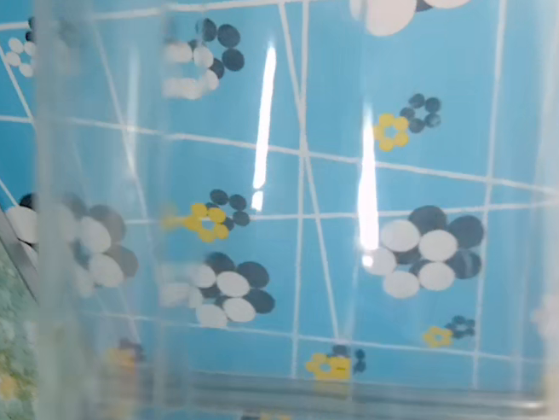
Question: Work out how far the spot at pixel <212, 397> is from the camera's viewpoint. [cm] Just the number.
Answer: 11.0

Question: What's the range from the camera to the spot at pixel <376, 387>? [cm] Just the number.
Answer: 13.7

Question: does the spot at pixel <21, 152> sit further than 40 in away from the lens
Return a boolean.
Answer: false

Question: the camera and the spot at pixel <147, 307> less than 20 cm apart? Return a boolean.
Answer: true

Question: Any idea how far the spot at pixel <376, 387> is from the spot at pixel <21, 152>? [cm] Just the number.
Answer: 56.4

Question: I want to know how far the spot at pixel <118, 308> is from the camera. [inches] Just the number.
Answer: 3.7

